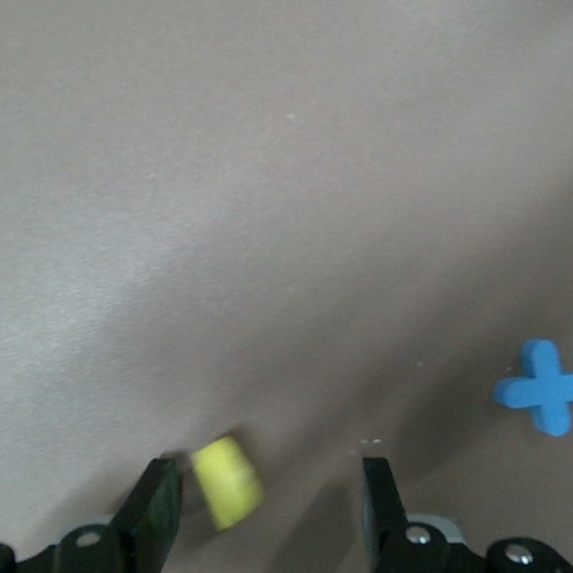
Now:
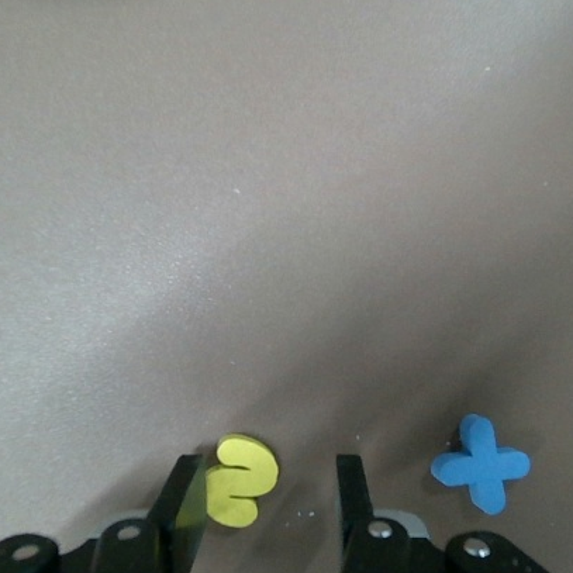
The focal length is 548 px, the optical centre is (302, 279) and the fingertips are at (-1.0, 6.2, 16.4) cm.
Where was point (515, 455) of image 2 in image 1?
out of view
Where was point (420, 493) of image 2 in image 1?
[483, 419]
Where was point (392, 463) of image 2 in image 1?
[445, 401]
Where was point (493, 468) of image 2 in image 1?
[557, 389]
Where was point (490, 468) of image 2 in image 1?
[555, 389]
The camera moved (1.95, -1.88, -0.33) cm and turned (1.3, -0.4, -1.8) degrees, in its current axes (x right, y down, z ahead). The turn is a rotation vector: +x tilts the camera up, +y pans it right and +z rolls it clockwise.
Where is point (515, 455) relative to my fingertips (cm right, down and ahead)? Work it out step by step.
In image 1: out of view, so can't triangulate
Depth ~ 17.2 cm
Right of the camera = (x - centre x) * depth / focal length = (515 - 302) * 17.2 / 548 = 6.7 cm
Down from the camera = (y - centre y) * depth / focal length = (455 - 279) * 17.2 / 548 = 5.5 cm
From the fingertips = (right, down, depth) - fingertips = (6.7, 5.5, 17.2) - (-1.0, 6.2, 16.4) = (7.7, -0.7, 0.8) cm
Would the fingertips close on that exact spot? no
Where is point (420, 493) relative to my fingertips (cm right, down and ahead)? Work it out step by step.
In image 1: (483, 419)
Lens distortion: small
Corrected for the turn = (483, 419) rotated by (-1.3, 0.4, 1.8) degrees = (484, 438)
Parallax in x = 484 - 420 = 64 px
Pixels from centre = 484 - 302 = 182 px
Depth = (focal length * move right - pixels from centre * move ahead) / parallax = (548 * 1.95 - 182 * (-0.33)) / 64 = (1068.6 - (-60.06)) / 64 = 1128.66 / 64 = 17.6 cm
Right of the camera = (x - centre x) * depth / focal length = (420 - 302) * 17.6 / 548 = 3.8 cm
Down from the camera = (y - centre y) * depth / focal length = (493 - 279) * 17.6 / 548 = 6.9 cm
From the fingertips = (right, down, depth) - fingertips = (3.8, 6.9, 17.6) - (-1.0, 6.2, 16.4) = (4.8, 0.7, 1.2) cm
Would the fingertips close on that exact spot? maybe
